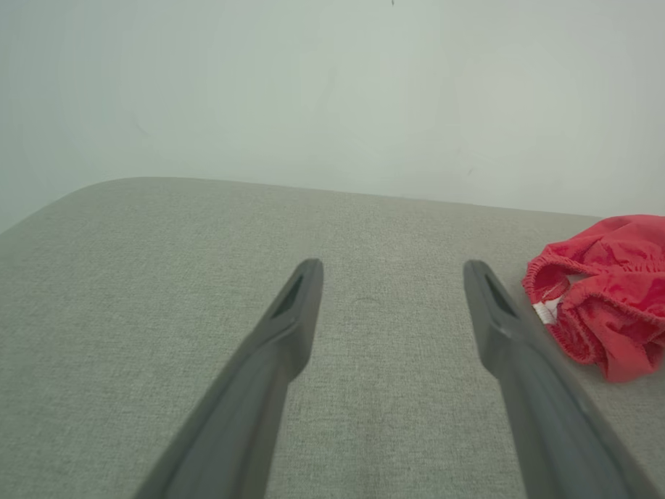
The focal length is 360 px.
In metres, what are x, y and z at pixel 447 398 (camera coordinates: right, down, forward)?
(0.072, 0.094, 0.210)

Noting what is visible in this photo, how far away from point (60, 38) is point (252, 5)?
0.30 metres

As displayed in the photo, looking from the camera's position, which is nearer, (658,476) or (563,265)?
(658,476)

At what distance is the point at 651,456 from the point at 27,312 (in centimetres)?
42.6

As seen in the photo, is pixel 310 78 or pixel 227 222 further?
pixel 310 78

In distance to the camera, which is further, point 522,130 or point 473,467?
point 522,130

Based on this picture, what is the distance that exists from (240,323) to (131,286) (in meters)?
0.10

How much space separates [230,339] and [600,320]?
0.25 metres

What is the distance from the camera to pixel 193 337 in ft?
0.81

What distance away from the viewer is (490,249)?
1.157 feet

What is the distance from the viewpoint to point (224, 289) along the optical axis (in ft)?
0.94

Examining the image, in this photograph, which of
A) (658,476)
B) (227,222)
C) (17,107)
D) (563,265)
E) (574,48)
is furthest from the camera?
(17,107)

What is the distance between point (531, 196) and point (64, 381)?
72.3 cm

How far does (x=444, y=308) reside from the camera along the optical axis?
0.890 ft

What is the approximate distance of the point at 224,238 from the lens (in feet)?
1.15

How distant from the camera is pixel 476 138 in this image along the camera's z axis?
1.987 ft

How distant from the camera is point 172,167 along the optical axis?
2.177 feet

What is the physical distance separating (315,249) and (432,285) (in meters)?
0.11

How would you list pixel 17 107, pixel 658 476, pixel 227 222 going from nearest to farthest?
1. pixel 658 476
2. pixel 227 222
3. pixel 17 107

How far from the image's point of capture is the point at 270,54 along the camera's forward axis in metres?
0.57

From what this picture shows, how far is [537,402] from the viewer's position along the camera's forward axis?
6.2 centimetres

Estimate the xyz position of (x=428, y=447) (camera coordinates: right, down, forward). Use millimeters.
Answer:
(54, 112, 189)

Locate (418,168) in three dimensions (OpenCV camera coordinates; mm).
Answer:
(159, -150, 639)
